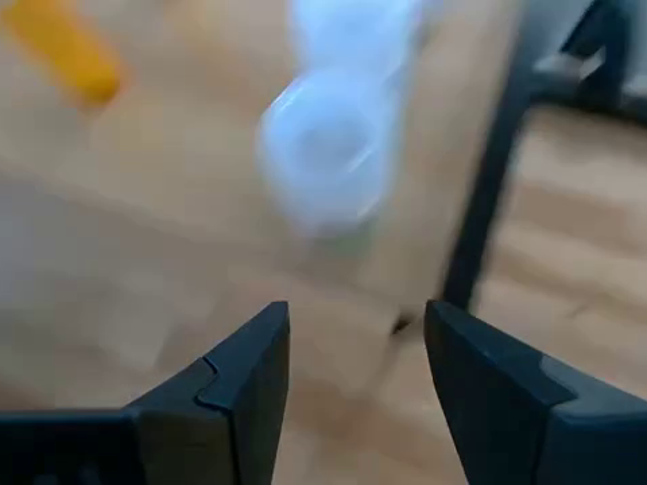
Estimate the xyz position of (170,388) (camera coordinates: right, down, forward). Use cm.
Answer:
(-2.2, 2.1, 6.3)

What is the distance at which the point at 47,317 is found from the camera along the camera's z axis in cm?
30.9

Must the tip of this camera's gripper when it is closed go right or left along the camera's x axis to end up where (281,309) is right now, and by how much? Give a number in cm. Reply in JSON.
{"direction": "left", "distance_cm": 2.0}

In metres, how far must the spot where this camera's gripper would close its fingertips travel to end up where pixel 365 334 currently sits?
0.19

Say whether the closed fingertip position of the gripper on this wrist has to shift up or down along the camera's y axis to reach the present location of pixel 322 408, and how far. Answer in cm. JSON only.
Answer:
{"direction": "down", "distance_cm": 9.0}

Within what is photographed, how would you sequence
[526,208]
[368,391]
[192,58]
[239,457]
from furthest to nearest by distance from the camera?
[526,208], [368,391], [192,58], [239,457]

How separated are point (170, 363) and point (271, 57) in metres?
0.21

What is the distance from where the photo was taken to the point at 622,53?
0.982ft

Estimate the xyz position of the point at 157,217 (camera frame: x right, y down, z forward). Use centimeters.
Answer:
(-6.3, -1.0, 16.6)

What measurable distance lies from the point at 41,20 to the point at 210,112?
62mm

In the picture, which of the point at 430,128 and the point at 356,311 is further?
the point at 356,311

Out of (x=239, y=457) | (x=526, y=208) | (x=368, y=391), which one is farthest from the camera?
(x=526, y=208)

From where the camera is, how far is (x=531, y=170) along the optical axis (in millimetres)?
323

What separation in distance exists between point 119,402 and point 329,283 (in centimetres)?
21.5

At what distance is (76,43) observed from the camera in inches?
6.15

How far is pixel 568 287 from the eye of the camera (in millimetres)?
298

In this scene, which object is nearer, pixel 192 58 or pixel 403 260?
pixel 403 260

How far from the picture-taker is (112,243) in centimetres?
32.2

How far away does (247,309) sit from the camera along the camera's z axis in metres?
0.30

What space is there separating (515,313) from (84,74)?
280mm

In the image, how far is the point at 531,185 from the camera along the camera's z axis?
320 mm

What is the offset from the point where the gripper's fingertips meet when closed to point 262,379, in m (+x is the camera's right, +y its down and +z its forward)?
(-0.021, 0.005, -0.035)

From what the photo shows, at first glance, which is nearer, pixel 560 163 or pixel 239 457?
pixel 239 457

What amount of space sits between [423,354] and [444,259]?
0.508 feet

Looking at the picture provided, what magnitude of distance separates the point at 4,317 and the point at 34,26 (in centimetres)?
25.0

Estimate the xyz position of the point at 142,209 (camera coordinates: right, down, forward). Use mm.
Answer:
(-70, -13, 167)

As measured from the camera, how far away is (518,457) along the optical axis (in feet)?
0.22
